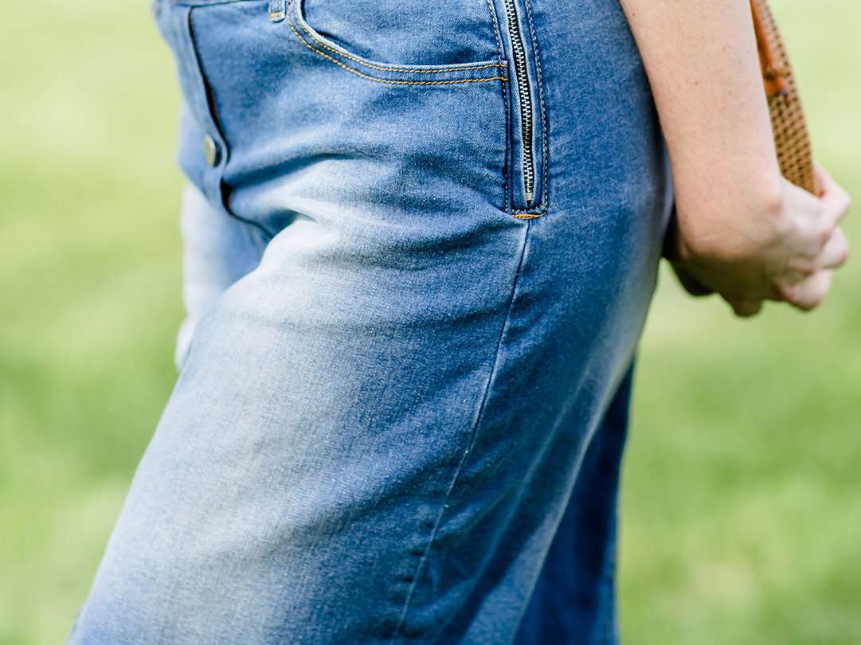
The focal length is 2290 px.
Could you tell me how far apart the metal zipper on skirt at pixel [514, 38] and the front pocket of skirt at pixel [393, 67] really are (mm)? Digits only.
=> 64
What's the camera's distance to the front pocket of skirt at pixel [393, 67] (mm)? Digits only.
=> 1172
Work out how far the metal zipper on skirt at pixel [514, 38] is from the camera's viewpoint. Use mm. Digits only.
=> 1176
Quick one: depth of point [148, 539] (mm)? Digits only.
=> 1184
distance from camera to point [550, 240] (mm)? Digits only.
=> 1196
